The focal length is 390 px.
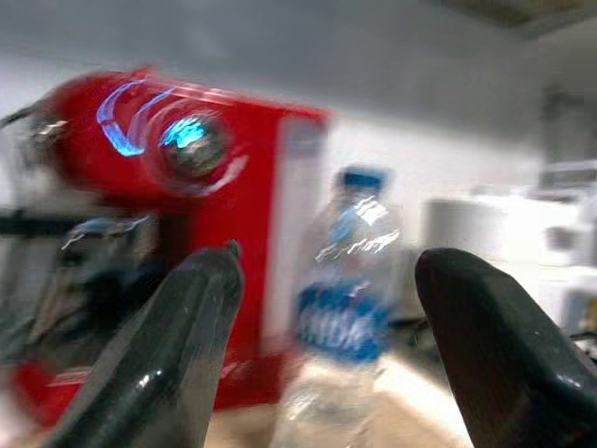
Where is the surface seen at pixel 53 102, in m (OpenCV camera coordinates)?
(-0.188, -0.093, 0.292)

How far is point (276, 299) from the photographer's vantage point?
0.348m

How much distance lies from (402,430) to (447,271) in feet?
0.994

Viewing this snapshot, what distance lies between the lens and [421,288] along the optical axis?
0.099 metres

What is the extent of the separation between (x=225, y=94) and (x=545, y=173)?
2.730 ft

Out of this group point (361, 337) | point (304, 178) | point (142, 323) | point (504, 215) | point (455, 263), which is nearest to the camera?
point (142, 323)

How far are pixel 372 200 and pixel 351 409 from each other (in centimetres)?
12.9

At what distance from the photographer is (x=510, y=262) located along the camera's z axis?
0.461m

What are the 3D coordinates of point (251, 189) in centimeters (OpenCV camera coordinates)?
(-4.0, -2.9, 32.7)

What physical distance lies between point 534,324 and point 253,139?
0.932 feet

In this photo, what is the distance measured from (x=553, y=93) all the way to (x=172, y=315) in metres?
1.046

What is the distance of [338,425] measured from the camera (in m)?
0.232

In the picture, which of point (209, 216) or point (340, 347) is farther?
point (209, 216)

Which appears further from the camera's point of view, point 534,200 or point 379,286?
point 534,200

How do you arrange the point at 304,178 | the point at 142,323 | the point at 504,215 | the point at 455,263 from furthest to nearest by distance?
the point at 504,215 → the point at 304,178 → the point at 455,263 → the point at 142,323

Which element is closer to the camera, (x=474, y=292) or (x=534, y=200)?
(x=474, y=292)

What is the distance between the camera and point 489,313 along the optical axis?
0.066 m

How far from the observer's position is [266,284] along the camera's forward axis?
1.119 feet

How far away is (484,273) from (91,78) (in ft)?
1.009

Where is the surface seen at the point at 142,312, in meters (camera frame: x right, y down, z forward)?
(-0.027, 0.015, 0.066)

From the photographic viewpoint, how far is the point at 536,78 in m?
0.839

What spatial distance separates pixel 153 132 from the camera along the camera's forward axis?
286 mm

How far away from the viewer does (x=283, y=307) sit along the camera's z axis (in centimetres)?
35.3
